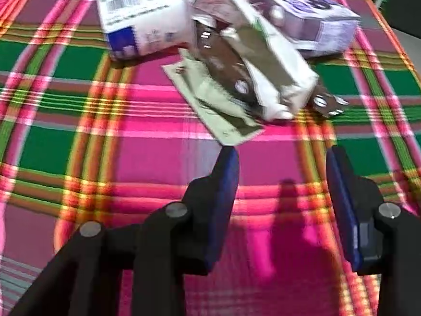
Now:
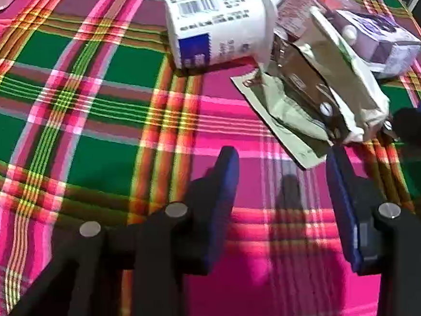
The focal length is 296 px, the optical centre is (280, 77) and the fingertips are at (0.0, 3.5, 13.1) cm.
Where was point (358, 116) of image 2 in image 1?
[280, 93]
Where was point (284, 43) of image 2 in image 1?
[207, 28]
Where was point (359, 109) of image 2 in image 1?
[280, 86]
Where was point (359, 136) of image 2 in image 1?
[283, 112]
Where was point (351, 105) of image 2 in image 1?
[275, 83]
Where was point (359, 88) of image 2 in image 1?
[277, 65]
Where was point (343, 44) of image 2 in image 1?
[261, 24]
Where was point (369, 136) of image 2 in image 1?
[297, 113]
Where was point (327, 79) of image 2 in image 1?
[247, 59]
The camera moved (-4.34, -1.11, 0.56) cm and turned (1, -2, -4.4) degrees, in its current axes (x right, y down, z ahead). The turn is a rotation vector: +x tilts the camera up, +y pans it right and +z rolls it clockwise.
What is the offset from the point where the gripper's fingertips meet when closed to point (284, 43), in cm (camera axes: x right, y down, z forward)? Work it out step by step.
Match in image 1: (207, 28)
Lens distortion: small
Corrected for the turn = (207, 28) rotated by (-1, 2, 4.4) degrees = (222, 29)
Parallax in x = 222 - 284 = -62 px
Pixels from centre = 222 - 280 = -58 px
Depth = (focal length * move right - pixels from centre * move ahead) / parallax = (296 * (-4.34) - (-58) * 0.56) / (-62) = (-1284.64 - (-32.48)) / (-62) = -1252.16 / (-62) = 20.2 cm
Right of the camera = (x - centre x) * depth / focal length = (284 - 280) * 20.2 / 296 = 0.3 cm
Down from the camera = (y - centre y) * depth / focal length = (43 - 77) * 20.2 / 296 = -2.3 cm
From the fingertips = (right, down, depth) - fingertips = (0.3, -2.3, 20.2) - (0.0, 3.5, 13.1) = (0.3, -5.8, 7.1) cm
Between the fingers? no
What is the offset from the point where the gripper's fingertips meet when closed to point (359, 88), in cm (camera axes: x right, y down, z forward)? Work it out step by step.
Match in image 1: (277, 65)
Lens distortion: small
Corrected for the turn = (277, 65) rotated by (-1, 2, 4.4) degrees = (288, 70)
Parallax in x = 288 - 359 = -71 px
Pixels from centre = 288 - 280 = 8 px
Depth = (focal length * move right - pixels from centre * move ahead) / parallax = (296 * (-4.34) - 8 * 0.56) / (-71) = (-1284.64 - 4.48) / (-71) = -1289.12 / (-71) = 18.2 cm
Right of the camera ≈ 5.1 cm
Down from the camera ≈ 0.7 cm
From the fingertips = (right, down, depth) - fingertips = (5.1, 0.7, 18.2) - (0.0, 3.5, 13.1) = (5.1, -2.8, 5.1) cm
Between the fingers? no
